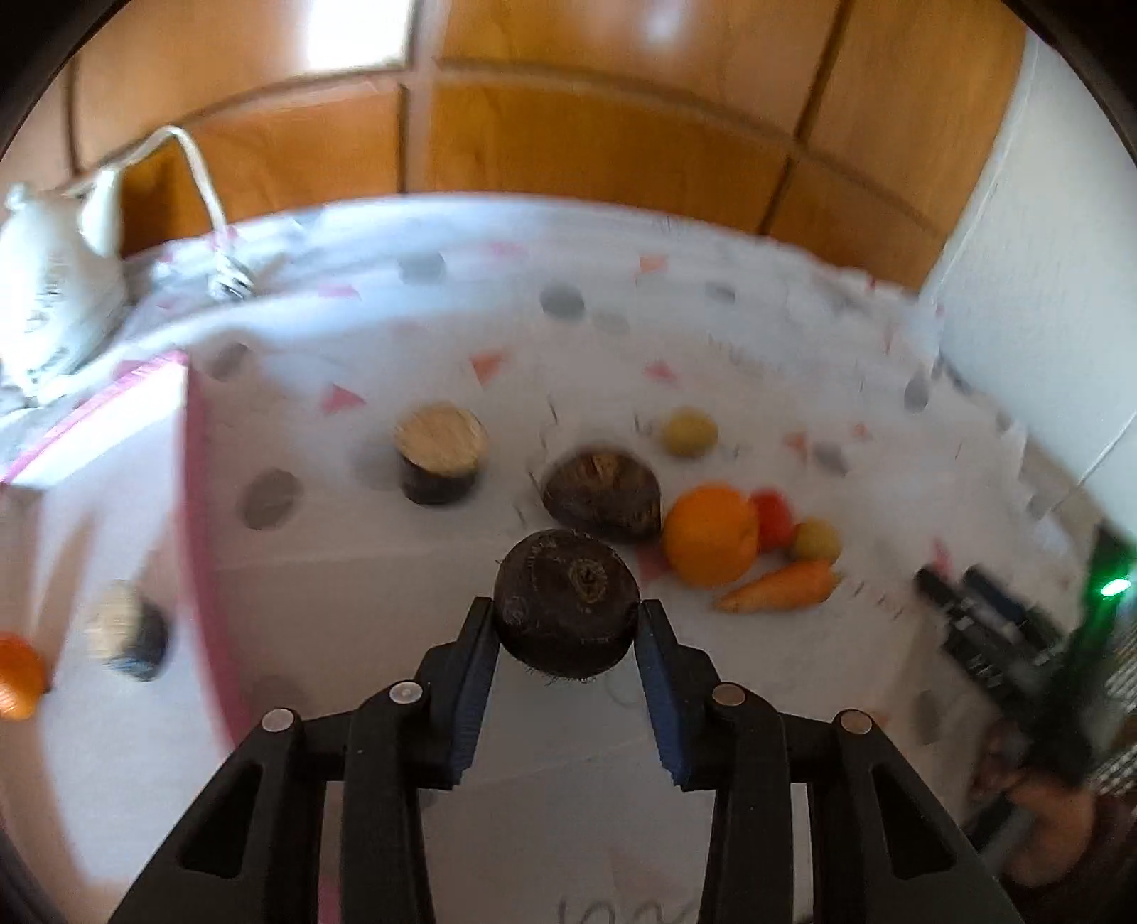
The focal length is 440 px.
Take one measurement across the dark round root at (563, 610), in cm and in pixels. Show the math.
Real size ≈ 3.8 cm
Edge pixels: (547, 673), (583, 534)
Size in pixels = √((583 − 547)² + (673 − 534)²) = 144 px
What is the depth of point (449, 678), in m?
0.08
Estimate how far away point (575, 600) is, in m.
0.10
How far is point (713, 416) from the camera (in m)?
0.24
